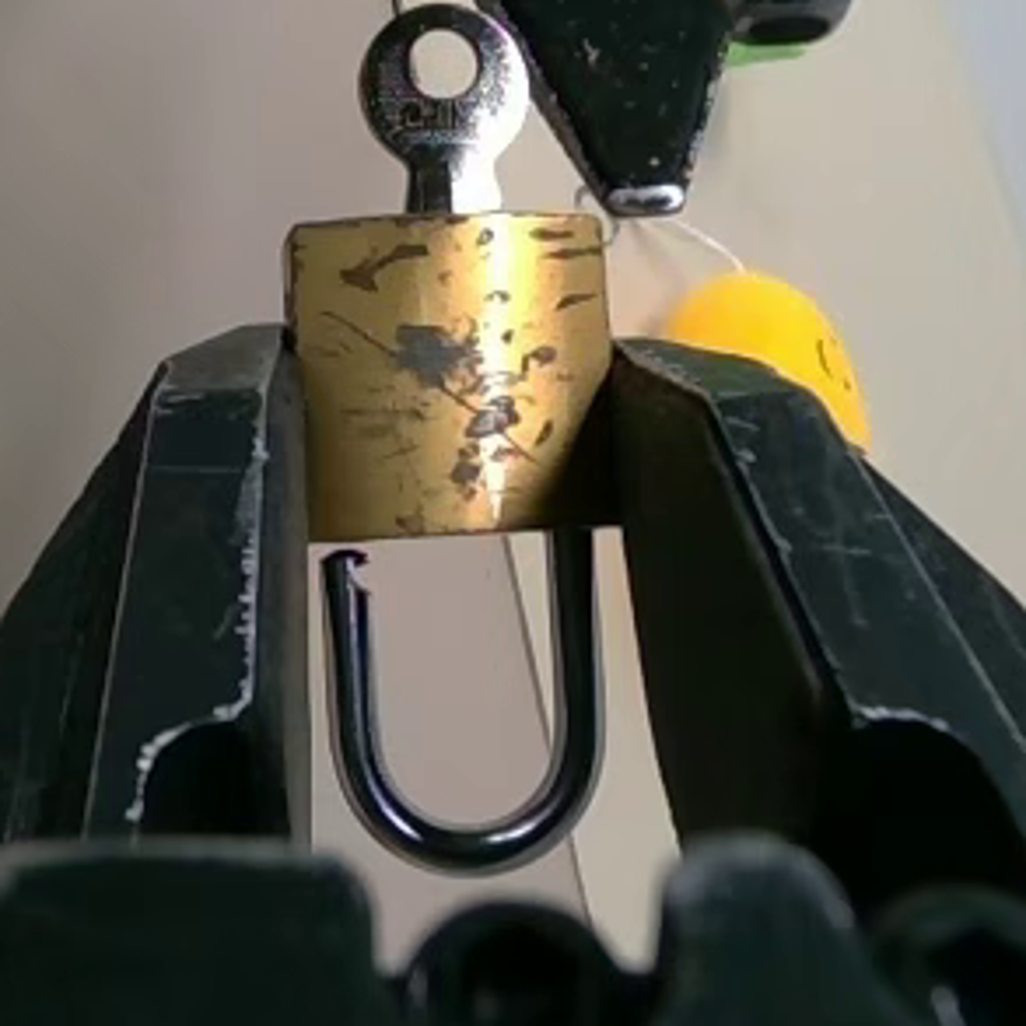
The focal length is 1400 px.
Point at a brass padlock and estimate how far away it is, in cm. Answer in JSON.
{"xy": [449, 320], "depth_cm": 10.2}
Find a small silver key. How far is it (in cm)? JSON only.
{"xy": [449, 138], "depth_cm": 10.8}
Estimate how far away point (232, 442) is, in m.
0.08
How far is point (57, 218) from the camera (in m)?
0.21
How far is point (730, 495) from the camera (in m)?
0.08
